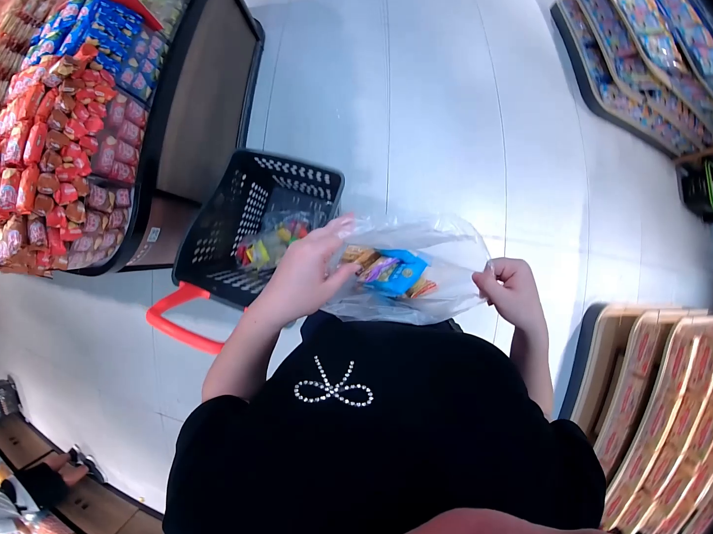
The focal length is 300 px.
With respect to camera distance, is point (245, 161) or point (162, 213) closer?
point (162, 213)

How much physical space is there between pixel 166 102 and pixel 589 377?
7.549 ft

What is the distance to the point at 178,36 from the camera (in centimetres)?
65.5

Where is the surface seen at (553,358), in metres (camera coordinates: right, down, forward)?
(1.153, 0.512, 1.421)

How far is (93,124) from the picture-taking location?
1.453 feet

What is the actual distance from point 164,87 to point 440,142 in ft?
3.970

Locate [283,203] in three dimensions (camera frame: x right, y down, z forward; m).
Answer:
(-0.323, -0.286, 1.300)

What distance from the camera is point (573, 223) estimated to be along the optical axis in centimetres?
138.3

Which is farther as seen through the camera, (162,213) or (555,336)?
(555,336)

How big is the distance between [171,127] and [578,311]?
7.087ft

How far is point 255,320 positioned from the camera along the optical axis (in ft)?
0.921

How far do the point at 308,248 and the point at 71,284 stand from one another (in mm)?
2156

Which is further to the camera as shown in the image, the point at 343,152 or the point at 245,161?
the point at 343,152

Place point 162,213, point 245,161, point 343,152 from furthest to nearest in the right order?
point 343,152 > point 245,161 > point 162,213

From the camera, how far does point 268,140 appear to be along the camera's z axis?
52.92 inches

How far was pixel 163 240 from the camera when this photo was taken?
84.8cm

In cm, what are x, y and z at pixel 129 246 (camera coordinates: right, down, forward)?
(-64.9, -6.2, 68.9)

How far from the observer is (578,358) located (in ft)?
4.530

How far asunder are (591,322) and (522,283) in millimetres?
1623

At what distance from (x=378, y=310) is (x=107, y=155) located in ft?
2.433

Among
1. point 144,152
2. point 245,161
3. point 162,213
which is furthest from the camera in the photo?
point 245,161

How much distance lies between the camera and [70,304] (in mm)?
1346

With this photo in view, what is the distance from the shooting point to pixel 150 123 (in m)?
0.650
